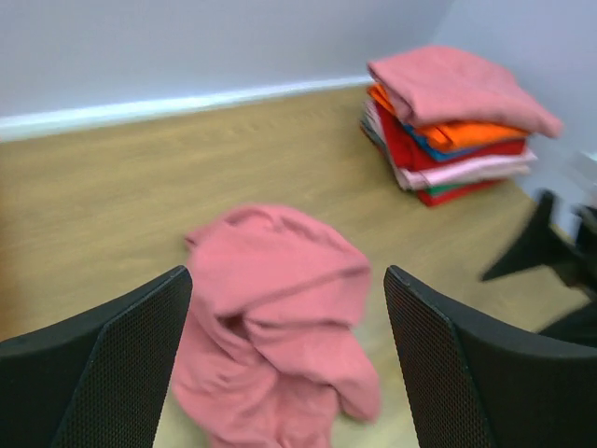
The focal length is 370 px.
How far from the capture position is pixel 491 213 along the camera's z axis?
2.161 ft

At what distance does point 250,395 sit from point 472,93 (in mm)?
504

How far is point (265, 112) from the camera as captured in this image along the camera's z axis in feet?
2.137

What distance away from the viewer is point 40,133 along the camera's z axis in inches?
19.89

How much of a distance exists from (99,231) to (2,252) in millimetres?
99

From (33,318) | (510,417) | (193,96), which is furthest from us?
(193,96)

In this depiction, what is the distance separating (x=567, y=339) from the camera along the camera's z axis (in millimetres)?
325

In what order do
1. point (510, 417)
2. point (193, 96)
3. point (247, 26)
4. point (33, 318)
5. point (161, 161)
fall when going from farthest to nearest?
point (193, 96) → point (247, 26) → point (161, 161) → point (33, 318) → point (510, 417)

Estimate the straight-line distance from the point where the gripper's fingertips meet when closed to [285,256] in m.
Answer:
0.258

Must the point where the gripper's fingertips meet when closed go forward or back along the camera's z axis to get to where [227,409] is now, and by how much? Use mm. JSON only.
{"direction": "forward", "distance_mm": 195}

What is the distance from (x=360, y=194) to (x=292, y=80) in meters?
0.287

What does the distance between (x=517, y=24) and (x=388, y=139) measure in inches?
14.26

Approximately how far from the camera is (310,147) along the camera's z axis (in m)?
0.631

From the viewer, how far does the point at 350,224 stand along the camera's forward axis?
557 mm

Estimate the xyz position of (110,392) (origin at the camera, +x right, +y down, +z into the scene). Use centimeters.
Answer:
(-4.7, 4.0, 8.8)

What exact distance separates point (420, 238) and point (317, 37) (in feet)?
1.336

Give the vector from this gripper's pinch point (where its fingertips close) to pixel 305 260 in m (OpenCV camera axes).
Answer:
(0.012, 0.018, 0.264)

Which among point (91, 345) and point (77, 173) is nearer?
point (91, 345)

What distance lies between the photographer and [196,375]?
360 millimetres

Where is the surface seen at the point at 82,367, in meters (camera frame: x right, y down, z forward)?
(-0.047, 0.030, 0.078)

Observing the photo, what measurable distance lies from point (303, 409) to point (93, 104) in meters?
0.525

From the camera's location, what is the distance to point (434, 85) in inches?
21.91

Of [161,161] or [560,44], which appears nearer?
[161,161]

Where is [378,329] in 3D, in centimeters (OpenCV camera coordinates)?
(10.0, 13.1, 47.0)

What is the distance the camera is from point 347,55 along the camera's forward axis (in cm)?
73.8

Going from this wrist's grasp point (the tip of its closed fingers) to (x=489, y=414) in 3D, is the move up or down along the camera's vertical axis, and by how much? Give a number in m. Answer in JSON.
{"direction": "down", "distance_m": 0.016}
